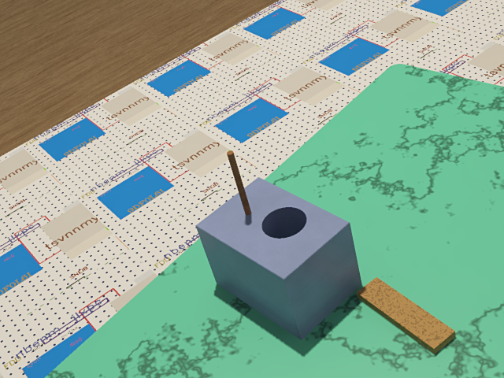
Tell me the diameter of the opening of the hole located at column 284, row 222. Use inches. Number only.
1.4
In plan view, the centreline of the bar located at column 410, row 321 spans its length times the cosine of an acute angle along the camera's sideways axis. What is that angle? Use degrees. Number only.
53
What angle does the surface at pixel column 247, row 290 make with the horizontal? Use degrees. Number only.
90
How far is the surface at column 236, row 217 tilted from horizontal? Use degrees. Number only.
0
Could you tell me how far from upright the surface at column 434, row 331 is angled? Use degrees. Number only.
90
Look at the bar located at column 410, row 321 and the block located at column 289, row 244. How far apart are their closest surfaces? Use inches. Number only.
0.3
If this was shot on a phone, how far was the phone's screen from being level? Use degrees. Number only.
52
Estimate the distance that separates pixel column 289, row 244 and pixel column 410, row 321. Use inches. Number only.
4.3
